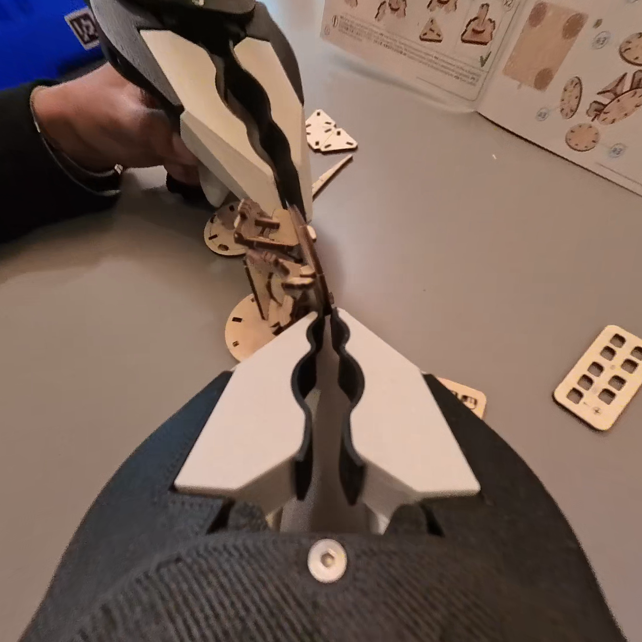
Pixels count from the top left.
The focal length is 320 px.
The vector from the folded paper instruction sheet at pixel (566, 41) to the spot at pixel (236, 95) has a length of 21 centimetres.
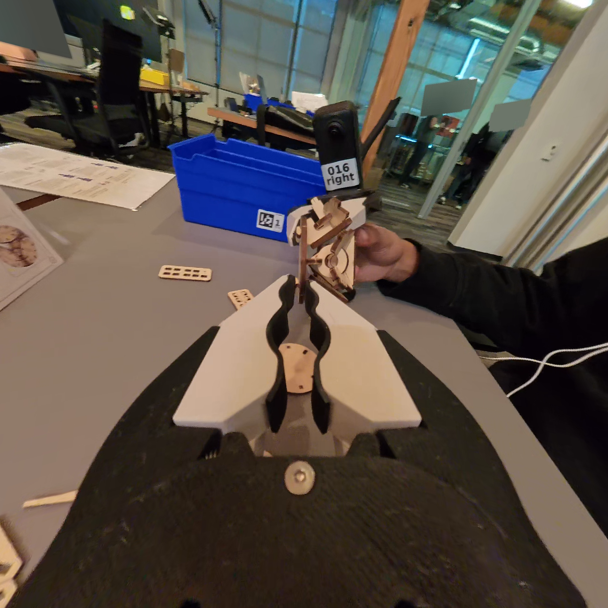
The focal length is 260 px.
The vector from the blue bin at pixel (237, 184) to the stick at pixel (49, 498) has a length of 36 centimetres.
